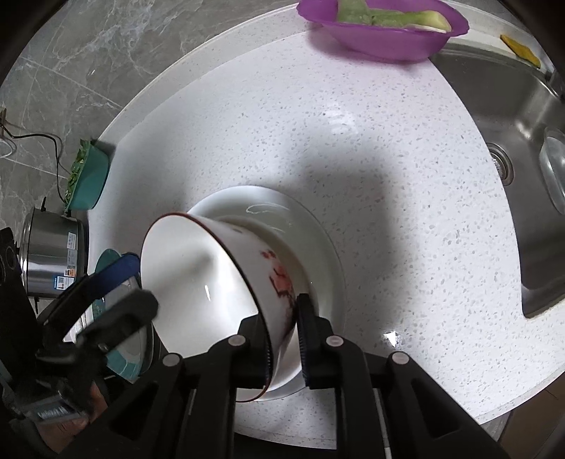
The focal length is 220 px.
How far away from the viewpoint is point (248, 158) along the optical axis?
0.217m

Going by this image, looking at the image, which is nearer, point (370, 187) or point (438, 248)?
point (438, 248)

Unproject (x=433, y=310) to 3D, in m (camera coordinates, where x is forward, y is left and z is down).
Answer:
(0.132, -0.116, 0.051)

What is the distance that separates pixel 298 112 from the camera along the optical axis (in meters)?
0.204

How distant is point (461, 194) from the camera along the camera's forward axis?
13.3 cm

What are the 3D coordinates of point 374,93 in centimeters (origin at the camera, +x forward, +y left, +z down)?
(17.5, -9.7, -16.1)

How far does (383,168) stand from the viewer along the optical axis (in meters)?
0.163

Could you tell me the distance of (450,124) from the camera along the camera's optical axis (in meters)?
0.140

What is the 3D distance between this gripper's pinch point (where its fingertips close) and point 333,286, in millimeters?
43

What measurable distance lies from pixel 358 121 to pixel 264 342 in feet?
0.668

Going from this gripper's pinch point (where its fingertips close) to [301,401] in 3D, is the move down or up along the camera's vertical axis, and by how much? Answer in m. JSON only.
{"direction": "down", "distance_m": 0.106}

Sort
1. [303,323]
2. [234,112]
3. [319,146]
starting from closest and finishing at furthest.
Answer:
[303,323], [319,146], [234,112]

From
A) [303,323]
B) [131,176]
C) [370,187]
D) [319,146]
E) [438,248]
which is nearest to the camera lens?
[303,323]

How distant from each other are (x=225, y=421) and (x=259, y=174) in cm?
20.3

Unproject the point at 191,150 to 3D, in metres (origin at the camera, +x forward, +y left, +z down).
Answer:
(0.258, 0.126, -0.128)

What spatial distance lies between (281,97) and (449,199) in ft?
0.703

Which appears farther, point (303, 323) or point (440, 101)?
point (440, 101)

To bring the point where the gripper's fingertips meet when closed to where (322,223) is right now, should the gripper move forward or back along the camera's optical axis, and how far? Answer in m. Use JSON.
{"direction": "forward", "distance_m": 0.047}

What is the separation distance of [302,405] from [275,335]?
4.89 inches

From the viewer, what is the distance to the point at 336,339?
7.9 centimetres

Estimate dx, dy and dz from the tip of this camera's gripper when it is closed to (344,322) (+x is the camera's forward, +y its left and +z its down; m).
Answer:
(0.023, -0.045, 0.023)

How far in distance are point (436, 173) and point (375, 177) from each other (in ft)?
0.189

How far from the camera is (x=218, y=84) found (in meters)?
0.274

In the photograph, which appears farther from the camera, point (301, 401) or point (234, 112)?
point (234, 112)

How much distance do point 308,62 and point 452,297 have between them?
0.317m

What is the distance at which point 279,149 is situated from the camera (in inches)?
8.05

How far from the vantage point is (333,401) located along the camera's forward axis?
0.147 meters
